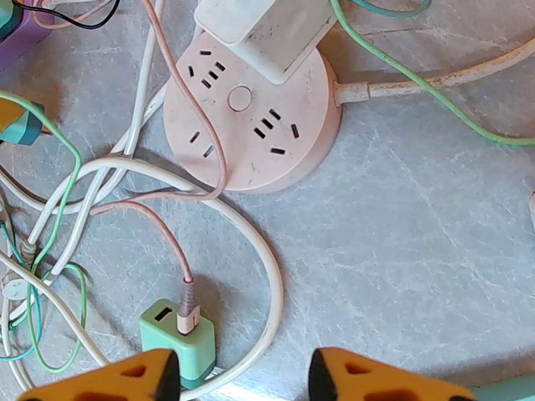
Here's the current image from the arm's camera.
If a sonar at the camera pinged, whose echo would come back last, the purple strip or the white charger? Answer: the purple strip
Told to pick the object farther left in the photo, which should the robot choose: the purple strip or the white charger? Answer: the purple strip
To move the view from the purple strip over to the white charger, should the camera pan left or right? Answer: right
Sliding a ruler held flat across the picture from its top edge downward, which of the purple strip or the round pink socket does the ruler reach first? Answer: the purple strip
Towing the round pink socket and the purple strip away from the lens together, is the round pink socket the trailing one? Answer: yes
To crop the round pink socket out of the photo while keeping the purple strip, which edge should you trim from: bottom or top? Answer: bottom
